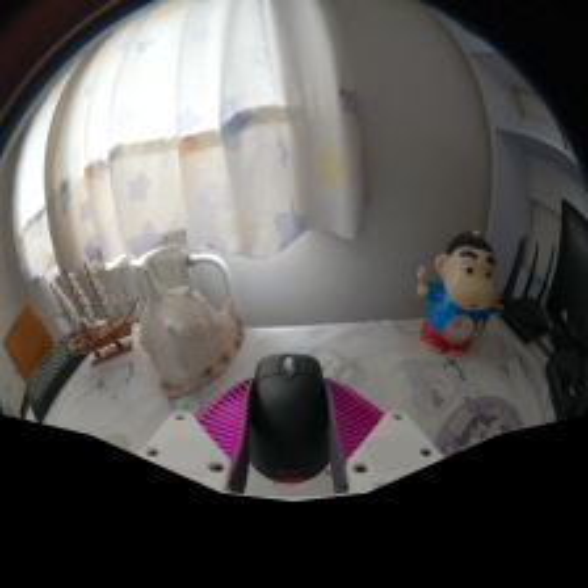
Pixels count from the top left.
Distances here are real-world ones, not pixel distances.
Compute the norm of the vector from the point at <431, 321> to the point at <326, 326>.
21.1 centimetres.
If you stretched a string from the point at <431, 185> straight to the point at <429, 379>, how long would it be?
50.4 centimetres.
Estimate depth: the point at <431, 321>.
36.6 centimetres.
Please identify which of the point at <429, 379> and the point at <431, 185> is nearest the camera.
The point at <429, 379>.
Tell me how far it is between the point at <190, 253> and the point at <200, 402>.
43.5 centimetres.
